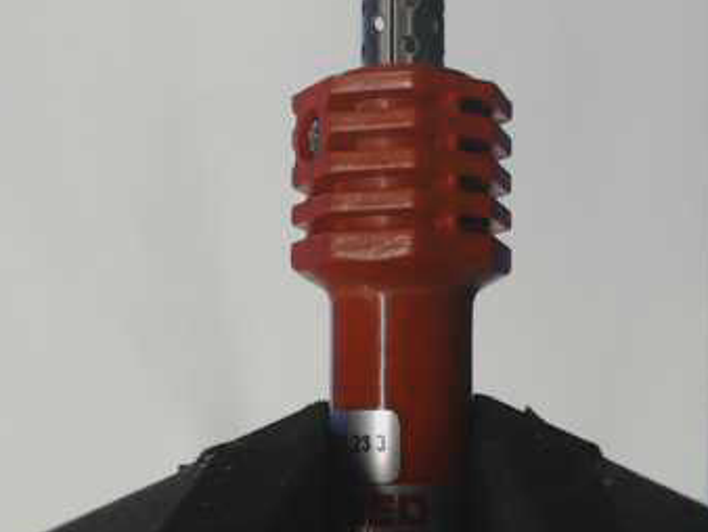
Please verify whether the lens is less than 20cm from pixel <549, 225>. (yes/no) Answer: no
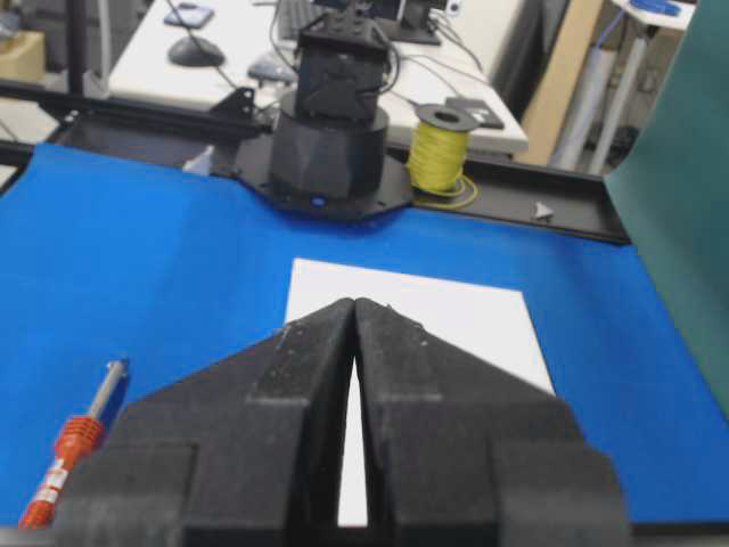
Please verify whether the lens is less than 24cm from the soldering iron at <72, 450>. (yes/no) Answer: no
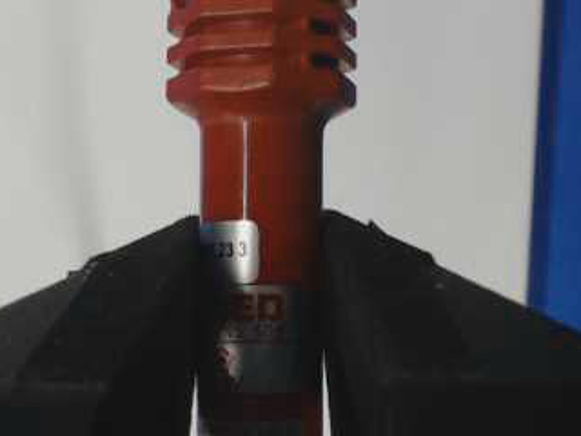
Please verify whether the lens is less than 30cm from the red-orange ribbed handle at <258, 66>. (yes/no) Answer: yes
